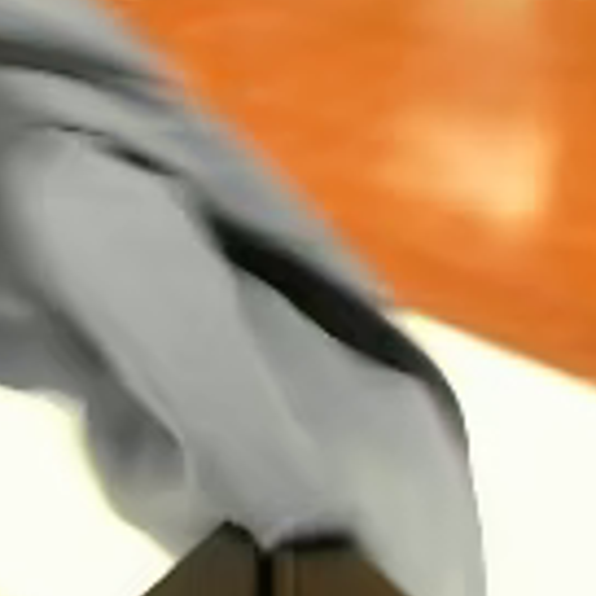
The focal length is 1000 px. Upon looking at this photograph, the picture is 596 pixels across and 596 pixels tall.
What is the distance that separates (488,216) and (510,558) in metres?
0.316

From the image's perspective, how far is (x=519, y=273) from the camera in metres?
0.887

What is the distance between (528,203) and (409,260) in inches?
4.49

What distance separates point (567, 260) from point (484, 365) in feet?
0.400

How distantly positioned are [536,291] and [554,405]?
117 millimetres

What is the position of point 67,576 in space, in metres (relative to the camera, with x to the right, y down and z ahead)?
(-0.173, 0.209, 0.741)

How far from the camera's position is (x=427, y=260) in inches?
35.92

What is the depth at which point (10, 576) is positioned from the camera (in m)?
0.742

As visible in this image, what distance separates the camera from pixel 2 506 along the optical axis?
780mm

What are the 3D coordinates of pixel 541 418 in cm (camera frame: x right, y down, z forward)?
(19.2, 9.6, 79.9)

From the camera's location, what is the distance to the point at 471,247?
2.968ft

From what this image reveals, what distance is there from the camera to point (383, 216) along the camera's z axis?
0.930 metres

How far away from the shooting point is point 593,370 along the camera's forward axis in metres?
0.831

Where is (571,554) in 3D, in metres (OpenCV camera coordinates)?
(0.198, 0.185, 0.727)

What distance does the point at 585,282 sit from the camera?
0.862 meters

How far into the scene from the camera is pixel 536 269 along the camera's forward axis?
88.2cm
